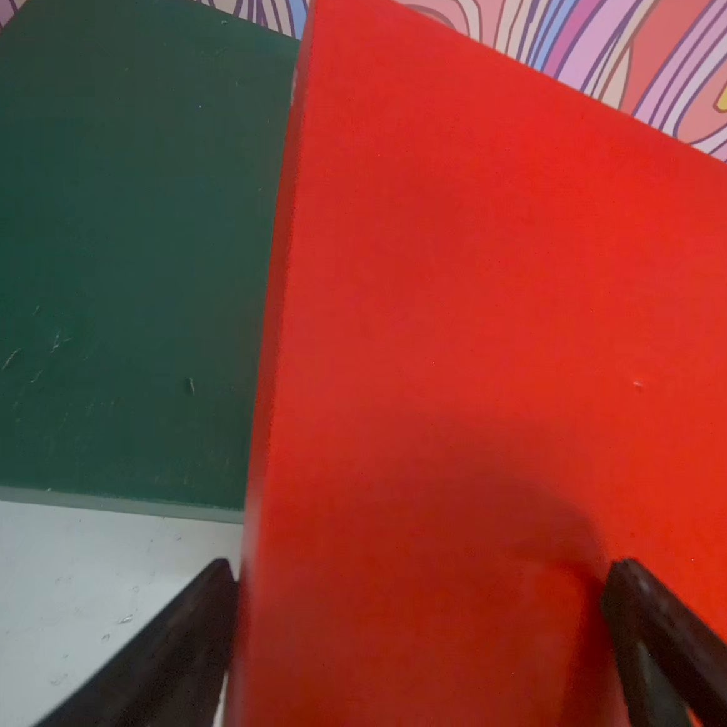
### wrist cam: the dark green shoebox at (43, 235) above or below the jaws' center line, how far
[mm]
According to the wrist camera, the dark green shoebox at (43, 235) sits relative to the claw's center line at 38 millimetres up.

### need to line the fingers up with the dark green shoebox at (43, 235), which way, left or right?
In the photo, the dark green shoebox at (43, 235) is found to the left of the gripper.

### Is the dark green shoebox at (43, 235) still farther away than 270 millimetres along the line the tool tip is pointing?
no

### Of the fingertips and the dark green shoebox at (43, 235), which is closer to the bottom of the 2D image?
The fingertips are closer to the bottom edge than the dark green shoebox at (43, 235).

